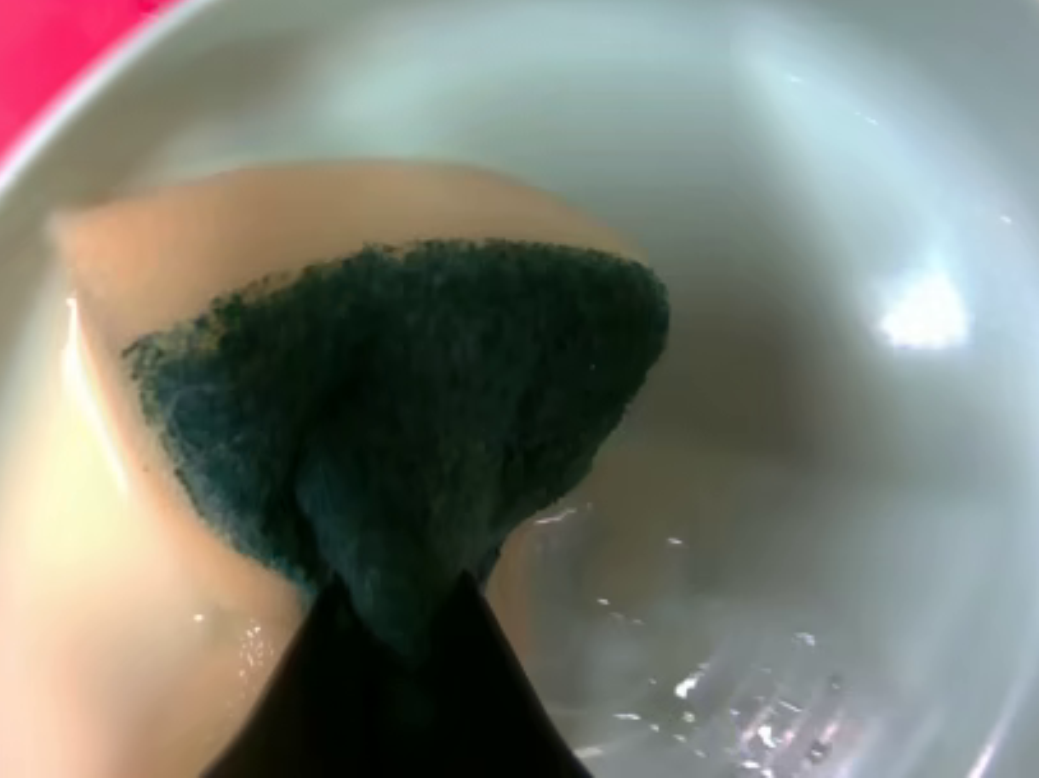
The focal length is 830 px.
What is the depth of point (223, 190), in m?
0.093
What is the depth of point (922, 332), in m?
0.123
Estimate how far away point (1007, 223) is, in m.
0.119
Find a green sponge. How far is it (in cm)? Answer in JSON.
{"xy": [389, 394], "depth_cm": 8.8}
